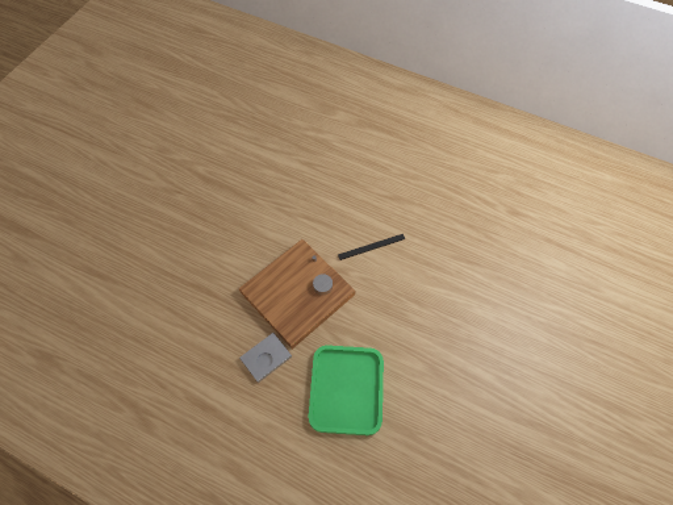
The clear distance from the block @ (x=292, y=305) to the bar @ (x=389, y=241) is 3 cm.
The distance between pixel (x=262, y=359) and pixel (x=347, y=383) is 15 cm.
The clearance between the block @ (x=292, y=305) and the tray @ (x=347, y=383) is 3 cm.
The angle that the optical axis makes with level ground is 62 deg.
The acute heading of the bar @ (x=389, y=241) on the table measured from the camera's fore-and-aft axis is 69 deg.
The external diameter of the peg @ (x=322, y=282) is 3 cm.
